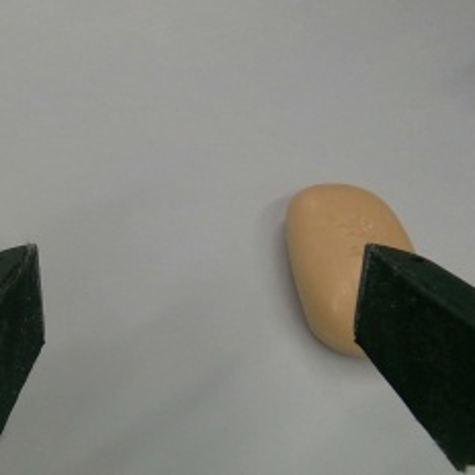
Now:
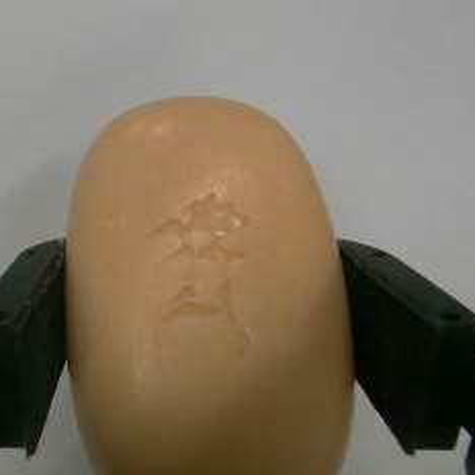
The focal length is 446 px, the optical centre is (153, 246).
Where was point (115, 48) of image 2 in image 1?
[239, 140]
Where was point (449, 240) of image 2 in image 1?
out of view
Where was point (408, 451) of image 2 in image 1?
on the gripper
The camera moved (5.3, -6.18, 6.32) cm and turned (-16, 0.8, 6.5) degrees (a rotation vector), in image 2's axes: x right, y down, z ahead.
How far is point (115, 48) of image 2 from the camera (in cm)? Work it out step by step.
In image 1: (239, 140)
Lens distortion: small
With the camera's turn undone = (239, 140) rotated by (16, -0.8, -6.5) degrees = (221, -15)
Shift in x = 221 - 115 = 106 px
Pixels from centre = 221 - 153 = 68 px
Depth = (focal length * move right - pixels from centre * move ahead) / shift = (446 * 5.3 - 68 * 6.32) / 106 = (2363.8 - 429.76) / 106 = 1934.04 / 106 = 18.2 cm
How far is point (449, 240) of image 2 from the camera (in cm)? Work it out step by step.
In image 1: out of view, so can't triangulate
Depth by eye: about 15.2 cm
